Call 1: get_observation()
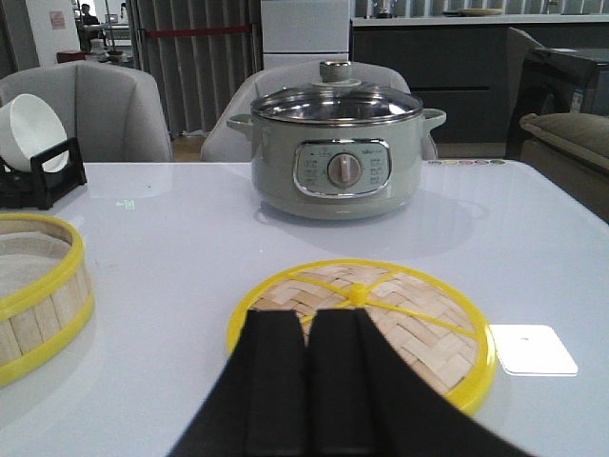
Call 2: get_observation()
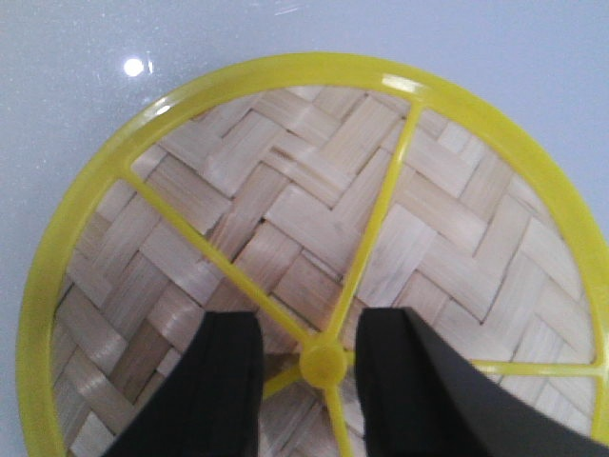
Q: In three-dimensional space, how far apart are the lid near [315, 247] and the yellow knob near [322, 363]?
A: Approximately 1.5 inches
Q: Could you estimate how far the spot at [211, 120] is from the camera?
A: Approximately 6.8 inches
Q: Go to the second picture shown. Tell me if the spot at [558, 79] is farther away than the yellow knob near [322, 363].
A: Yes
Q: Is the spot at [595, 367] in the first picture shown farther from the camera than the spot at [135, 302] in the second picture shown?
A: Yes
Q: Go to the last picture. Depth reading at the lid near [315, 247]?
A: Approximately 6.1 inches
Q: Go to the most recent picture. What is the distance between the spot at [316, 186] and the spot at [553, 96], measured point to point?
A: Approximately 4.6 inches
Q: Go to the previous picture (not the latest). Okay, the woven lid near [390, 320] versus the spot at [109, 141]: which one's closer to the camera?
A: The woven lid near [390, 320]
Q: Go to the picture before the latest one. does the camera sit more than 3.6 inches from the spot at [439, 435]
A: No
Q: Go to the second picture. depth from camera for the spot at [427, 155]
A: Approximately 6.6 inches
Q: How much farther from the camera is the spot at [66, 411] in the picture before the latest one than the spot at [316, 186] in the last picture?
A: 7.1 inches
